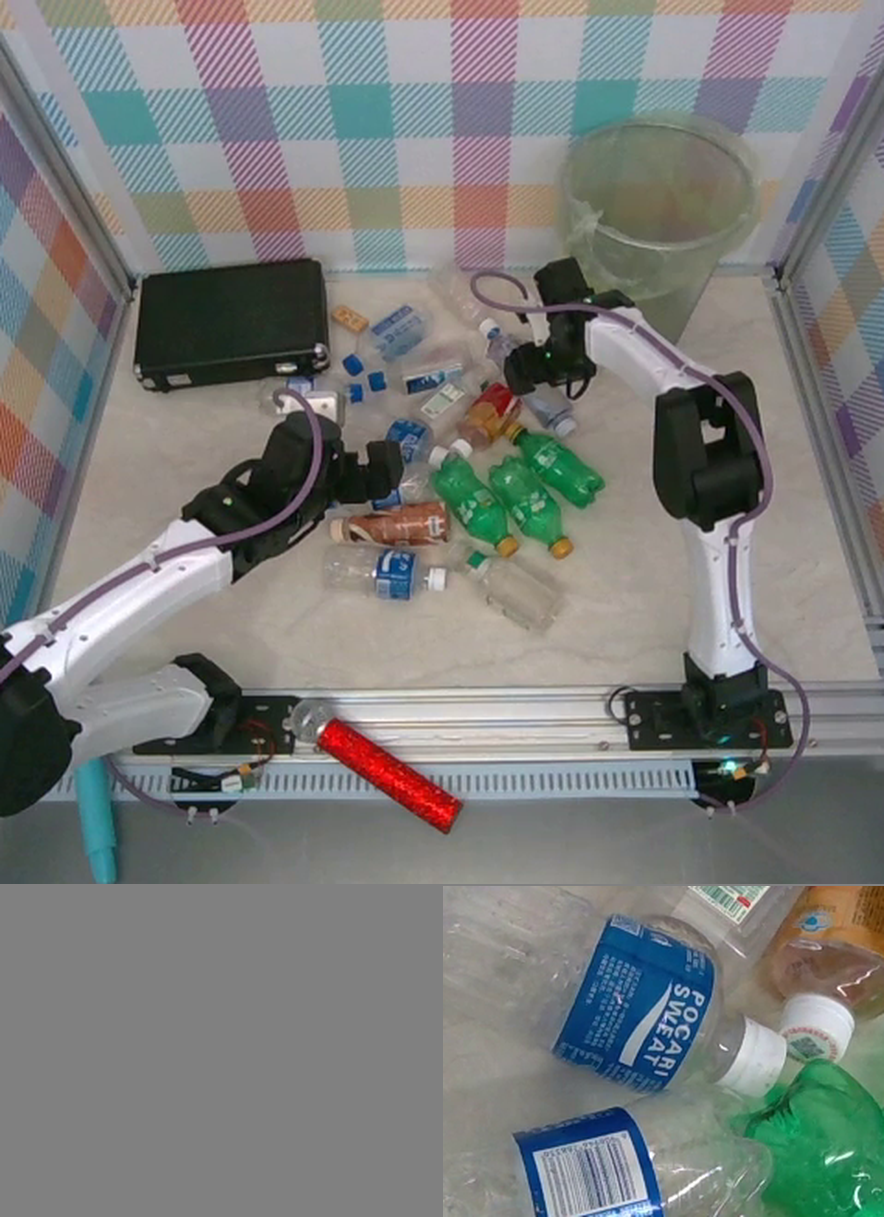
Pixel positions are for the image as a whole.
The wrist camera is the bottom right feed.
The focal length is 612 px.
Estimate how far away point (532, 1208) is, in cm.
18.9
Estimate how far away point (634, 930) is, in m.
0.23
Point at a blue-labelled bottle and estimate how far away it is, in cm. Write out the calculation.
Position in the image: (641, 1010)
Edge pixels: (559, 1058), (616, 916)
Apparent size = sqrt((616 - 559)**2 + (1058 - 916)**2) = 153 px
Physical size ~ 5.9 cm
Depth = focal length * physical size / apparent size = 612 * 5.9 / 153 = 23.6 cm
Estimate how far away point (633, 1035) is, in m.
0.22
